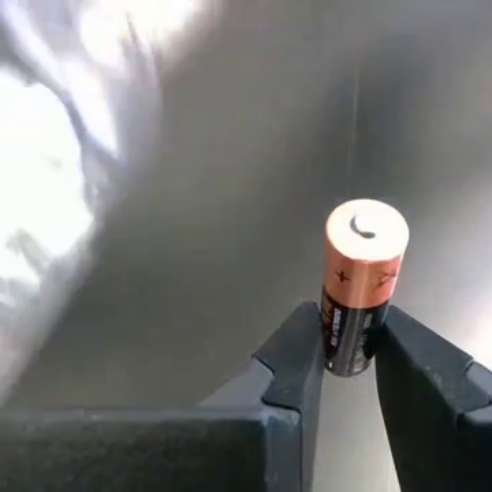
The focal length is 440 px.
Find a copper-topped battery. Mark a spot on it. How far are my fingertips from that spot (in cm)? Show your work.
Where the fingertips would meet: at (346, 328), depth: about 11.0 cm
Copper-topped battery: at (366, 227), depth: about 7.3 cm
Forward = object depth - fingertip depth = 7.3 - 11.0 = -3.7 cm
Right of the fingertips: about 0.0 cm
Down from the fingertips: about -2.3 cm
Total distance = sqrt(forward^2 + right^2 + down^2) = sqrt((-3.7)^2 + 0.0^2 + (-2.3)^2) = 4.4 cm
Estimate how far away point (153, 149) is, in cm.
18.3
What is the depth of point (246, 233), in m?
0.201
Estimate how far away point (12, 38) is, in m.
0.160
